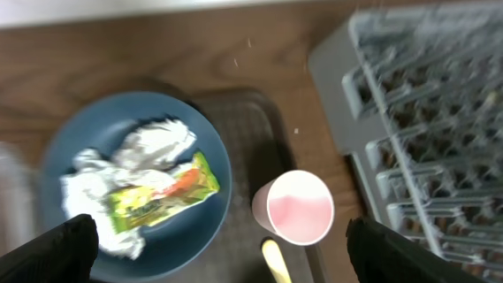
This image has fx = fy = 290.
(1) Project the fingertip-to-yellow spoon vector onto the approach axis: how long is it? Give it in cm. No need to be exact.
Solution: 19
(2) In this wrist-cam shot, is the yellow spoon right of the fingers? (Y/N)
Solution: Y
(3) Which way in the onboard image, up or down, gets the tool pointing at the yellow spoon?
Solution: down
